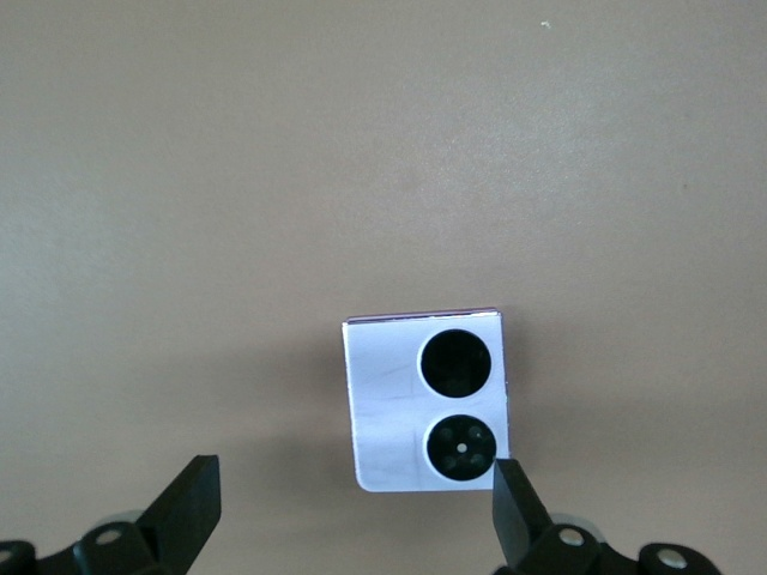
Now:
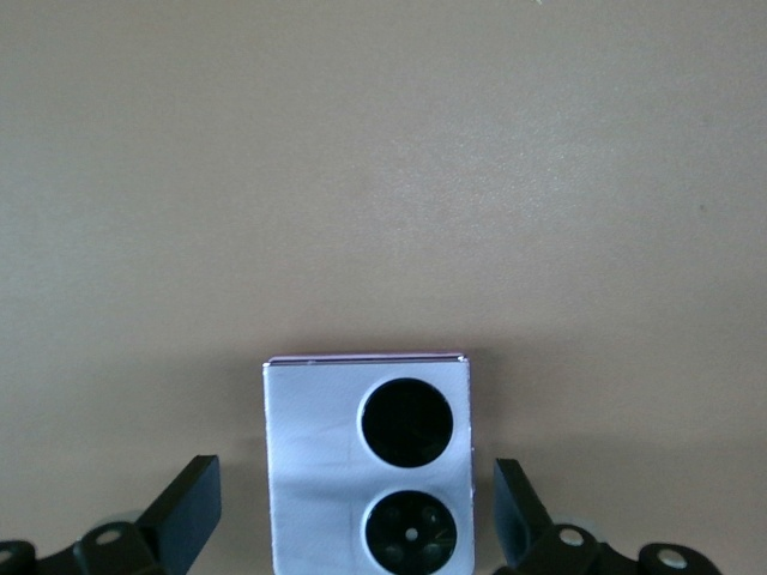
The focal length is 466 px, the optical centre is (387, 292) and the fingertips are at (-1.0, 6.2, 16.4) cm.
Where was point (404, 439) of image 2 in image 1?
[453, 376]
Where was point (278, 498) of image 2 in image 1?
[358, 425]
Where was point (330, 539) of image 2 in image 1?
[399, 454]
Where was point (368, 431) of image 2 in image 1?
[426, 372]
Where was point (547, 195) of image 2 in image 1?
[559, 182]
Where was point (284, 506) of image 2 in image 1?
[363, 430]
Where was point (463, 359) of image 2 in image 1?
[497, 313]
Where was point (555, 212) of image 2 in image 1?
[566, 196]
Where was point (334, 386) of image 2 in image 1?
[398, 338]
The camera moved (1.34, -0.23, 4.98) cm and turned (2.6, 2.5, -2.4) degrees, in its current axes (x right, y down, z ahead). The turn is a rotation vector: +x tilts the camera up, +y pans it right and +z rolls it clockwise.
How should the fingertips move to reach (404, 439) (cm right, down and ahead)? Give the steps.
Match in image 1: (453, 376)
Lens distortion: small
Without the rotation = (453, 376) rotated by (-2.6, -2.5, 2.4) degrees = (429, 400)
Shift in y = 400 - 439 = -39 px
Pixels from centre = 400 - 292 = 108 px
Depth = (focal length · move down - pixels from centre · move ahead) / shift = (466 · (-0.23) - 108 · 4.98) / (-39) = (-107.18 - 537.84) / (-39) = -645.02 / (-39) = 16.5 cm
Right of the camera = (x - centre x) · depth / focal length = (404 - 387) · 16.5 / 466 = 0.6 cm
Down from the camera = (y - centre y) · depth / focal length = (439 - 292) · 16.5 / 466 = 5.2 cm
Offset = (right, down, depth) - fingertips = (0.6, 5.2, 16.5) - (-1.0, 6.2, 16.4) = (1.6, -1.0, 0.1) cm
Between the fingers? yes
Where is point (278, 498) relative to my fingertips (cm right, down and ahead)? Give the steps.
Match in image 1: (358, 425)
Lens distortion: small
Without the rotation = (358, 425) rotated by (-2.6, -2.5, 2.4) degrees = (331, 447)
Shift in x = 331 - 278 = 53 px
Pixels from centre = 331 - 387 = -56 px
Depth = (focal length · move right - pixels from centre · move ahead) / shift = (466 · 1.34 - (-56) · 4.98) / 53 = (624.44 - (-278.88)) / 53 = 903.32 / 53 = 17.0 cm
Right of the camera = (x - centre x) · depth / focal length = (278 - 387) · 17.0 / 466 = -4.0 cm
Down from the camera = (y - centre y) · depth / focal length = (498 - 292) · 17.0 / 466 = 7.5 cm
Offset = (right, down, depth) - fingertips = (-4.0, 7.5, 17.0) - (-1.0, 6.2, 16.4) = (-3.0, 1.3, 0.6) cm
Between the fingers? maybe
